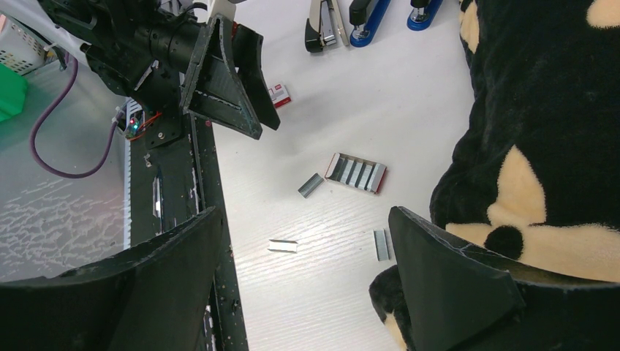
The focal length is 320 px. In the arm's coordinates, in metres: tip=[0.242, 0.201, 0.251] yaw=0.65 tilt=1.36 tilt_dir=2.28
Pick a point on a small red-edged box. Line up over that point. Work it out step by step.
Small red-edged box: pixel (281, 98)
Spot straight below the gripper: (359, 283)
Offset right in the picture ≈ -0.102 m
Offset up in the picture ≈ 0.279 m
Picture right, in the arm's axes = (cos(yaw), sin(yaw)) = (cos(0.65), sin(0.65)) = (0.796, 0.605)
Picture up, in the arm's axes = (-sin(yaw), cos(yaw)) = (-0.605, 0.796)
Move = offset right × picture right + offset up × picture up = -0.102 × (0.796, 0.605) + 0.279 × (-0.605, 0.796) = (-0.250, 0.160) m
Target = tip + move = (0.242, 0.201) + (-0.250, 0.160) = (-0.008, 0.361) m
Length of the move = √((-0.250)² + 0.160²) = 0.297 m
Lined up to begin with (within 0.02 m)? 0.297 ≥ 0.02, so no
